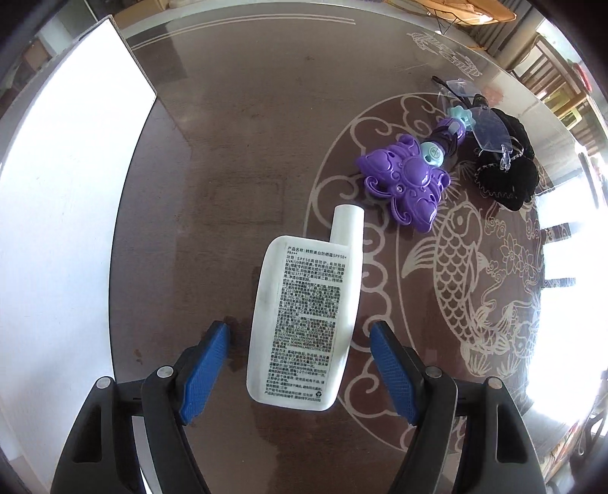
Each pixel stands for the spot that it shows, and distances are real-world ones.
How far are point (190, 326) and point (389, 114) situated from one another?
0.651ft

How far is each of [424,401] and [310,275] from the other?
0.074 metres

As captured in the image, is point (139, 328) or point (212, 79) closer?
point (139, 328)

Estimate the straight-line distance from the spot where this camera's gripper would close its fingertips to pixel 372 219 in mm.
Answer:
76

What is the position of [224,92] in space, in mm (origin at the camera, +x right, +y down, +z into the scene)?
(-56, -132, 139)

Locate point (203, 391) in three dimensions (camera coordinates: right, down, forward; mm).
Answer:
(-37, 51, 78)

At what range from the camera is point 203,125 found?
0.136m

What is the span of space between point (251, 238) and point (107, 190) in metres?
0.108

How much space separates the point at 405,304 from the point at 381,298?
17 mm

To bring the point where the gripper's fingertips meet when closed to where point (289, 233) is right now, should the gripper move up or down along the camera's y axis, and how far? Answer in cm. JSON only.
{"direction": "up", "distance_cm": 5.1}

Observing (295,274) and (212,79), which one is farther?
(212,79)

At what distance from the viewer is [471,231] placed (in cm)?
13.3

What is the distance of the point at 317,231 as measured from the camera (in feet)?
0.425

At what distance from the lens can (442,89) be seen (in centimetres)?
14.8

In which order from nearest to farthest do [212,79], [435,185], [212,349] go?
[212,349], [435,185], [212,79]

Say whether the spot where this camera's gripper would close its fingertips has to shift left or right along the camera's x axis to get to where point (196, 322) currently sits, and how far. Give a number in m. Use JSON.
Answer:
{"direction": "left", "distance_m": 0.058}

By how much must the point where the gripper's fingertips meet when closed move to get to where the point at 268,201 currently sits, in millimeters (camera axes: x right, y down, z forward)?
(-16, -71, 0)

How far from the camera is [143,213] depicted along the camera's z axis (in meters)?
0.128

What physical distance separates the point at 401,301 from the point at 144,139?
8.50 inches

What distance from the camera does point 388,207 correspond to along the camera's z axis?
0.132 m

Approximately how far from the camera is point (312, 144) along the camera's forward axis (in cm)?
13.5

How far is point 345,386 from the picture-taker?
4.75 inches

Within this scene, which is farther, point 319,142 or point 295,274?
point 319,142

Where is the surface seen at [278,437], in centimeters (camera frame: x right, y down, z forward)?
(-1.2, 10.8, 11.6)

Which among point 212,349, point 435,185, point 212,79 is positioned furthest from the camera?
point 212,79

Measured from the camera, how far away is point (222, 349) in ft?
0.351

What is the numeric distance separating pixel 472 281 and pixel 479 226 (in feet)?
0.140
